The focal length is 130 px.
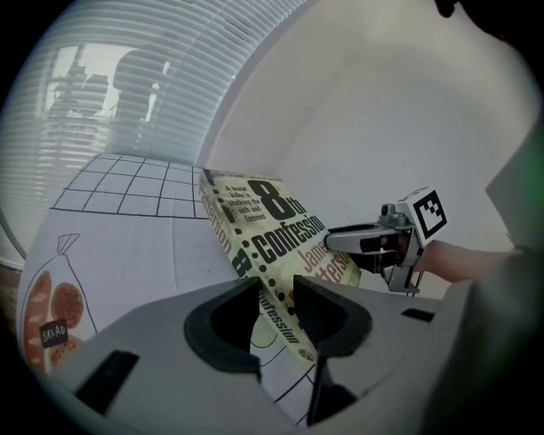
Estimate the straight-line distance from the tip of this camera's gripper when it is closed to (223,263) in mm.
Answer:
113

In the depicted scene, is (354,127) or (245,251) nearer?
(245,251)

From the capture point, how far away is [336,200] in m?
0.357

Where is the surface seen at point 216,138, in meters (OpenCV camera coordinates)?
(-0.165, -0.224, 0.321)

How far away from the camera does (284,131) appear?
0.411 m

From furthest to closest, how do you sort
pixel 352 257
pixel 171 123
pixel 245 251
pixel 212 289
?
1. pixel 171 123
2. pixel 352 257
3. pixel 245 251
4. pixel 212 289

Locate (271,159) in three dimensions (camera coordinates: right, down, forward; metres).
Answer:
(-0.007, -0.221, 0.472)

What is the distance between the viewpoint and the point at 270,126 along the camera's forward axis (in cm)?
37.3

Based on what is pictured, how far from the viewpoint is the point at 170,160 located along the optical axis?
295mm

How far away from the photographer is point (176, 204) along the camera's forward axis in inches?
8.26

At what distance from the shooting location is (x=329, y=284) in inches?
2.91

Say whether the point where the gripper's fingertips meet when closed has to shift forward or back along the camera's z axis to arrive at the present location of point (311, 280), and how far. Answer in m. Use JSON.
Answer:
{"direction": "back", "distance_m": 0.025}

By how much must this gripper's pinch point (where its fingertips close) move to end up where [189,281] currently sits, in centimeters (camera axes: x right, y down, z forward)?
(-11.5, 3.0, 2.6)

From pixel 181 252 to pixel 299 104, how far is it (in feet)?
1.744

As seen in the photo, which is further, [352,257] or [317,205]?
[317,205]

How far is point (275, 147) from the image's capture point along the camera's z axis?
1.453 ft

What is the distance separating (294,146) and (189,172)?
0.386 metres

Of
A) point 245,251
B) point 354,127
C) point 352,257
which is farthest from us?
point 354,127

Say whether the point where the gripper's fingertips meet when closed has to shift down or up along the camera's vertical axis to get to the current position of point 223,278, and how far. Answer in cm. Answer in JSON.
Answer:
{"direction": "down", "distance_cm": 3.5}

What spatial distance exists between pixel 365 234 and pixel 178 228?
0.907 ft

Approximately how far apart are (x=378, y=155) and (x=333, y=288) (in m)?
0.390

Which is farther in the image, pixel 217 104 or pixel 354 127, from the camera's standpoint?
pixel 354 127

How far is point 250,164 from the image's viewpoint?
440 mm

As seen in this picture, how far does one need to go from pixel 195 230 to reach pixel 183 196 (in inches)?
3.65

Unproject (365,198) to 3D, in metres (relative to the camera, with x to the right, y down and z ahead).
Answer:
(0.247, -0.048, 0.302)

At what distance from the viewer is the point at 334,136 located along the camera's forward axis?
1.182ft

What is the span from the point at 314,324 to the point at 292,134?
534mm
